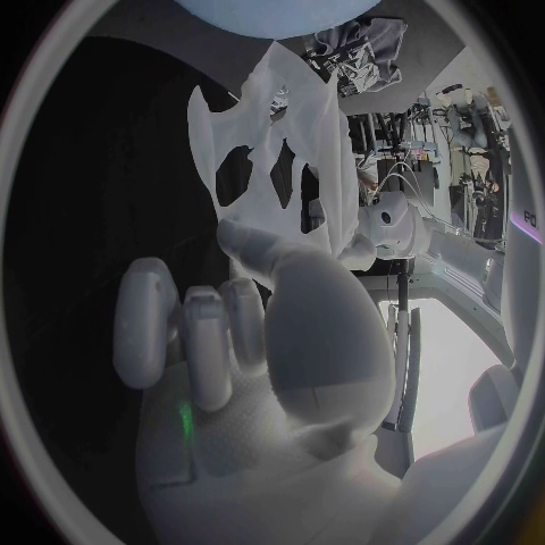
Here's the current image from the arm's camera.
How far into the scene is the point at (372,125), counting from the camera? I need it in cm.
Approximately 90.0 cm.
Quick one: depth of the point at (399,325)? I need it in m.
It's about 0.445 m away.
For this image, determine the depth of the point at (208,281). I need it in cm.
Maybe 65.4 cm.
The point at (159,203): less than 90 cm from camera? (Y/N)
Y
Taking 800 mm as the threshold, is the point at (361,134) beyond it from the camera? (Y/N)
Y
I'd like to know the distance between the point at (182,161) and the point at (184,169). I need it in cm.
About 2.8 cm.
